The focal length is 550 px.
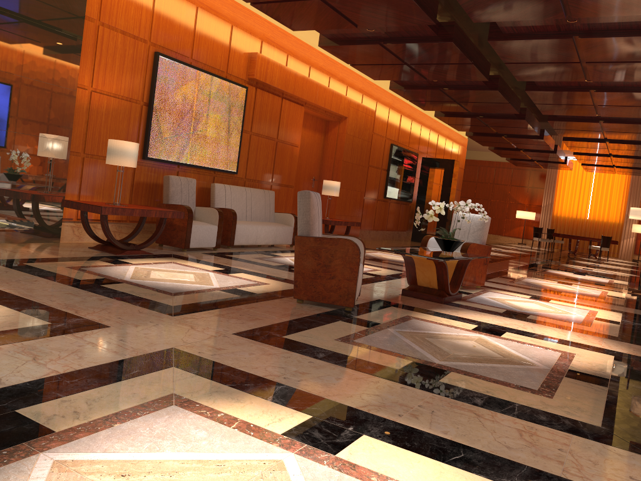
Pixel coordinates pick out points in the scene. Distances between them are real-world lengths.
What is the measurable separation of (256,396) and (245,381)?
7.1 inches

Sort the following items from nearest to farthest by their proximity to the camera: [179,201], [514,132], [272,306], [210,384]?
[210,384] < [272,306] < [179,201] < [514,132]

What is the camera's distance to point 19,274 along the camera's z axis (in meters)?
4.44

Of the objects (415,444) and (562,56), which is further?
(562,56)

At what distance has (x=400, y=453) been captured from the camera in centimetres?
208

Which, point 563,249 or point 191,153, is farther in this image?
point 563,249

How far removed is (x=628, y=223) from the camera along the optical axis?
23.6m

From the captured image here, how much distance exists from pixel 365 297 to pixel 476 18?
12.1 ft

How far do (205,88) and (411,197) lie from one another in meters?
9.23

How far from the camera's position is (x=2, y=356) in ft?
8.39

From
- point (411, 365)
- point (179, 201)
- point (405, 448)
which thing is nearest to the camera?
point (405, 448)

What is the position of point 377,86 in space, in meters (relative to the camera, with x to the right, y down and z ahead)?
(1.40, -3.22, 13.57)

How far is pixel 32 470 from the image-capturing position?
165cm

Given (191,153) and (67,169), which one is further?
(191,153)

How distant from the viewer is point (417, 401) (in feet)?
8.77

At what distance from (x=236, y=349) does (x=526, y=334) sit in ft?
8.75

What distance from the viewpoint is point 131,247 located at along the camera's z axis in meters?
6.36

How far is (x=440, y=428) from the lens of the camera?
2366mm

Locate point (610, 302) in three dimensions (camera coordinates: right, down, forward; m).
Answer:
(3.97, 1.15, 7.58)

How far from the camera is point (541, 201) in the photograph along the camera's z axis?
83.7 feet

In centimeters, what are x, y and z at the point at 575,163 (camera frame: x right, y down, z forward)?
(1138, -243, 2474)

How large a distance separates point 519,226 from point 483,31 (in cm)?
1790

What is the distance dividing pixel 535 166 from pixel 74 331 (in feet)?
72.1
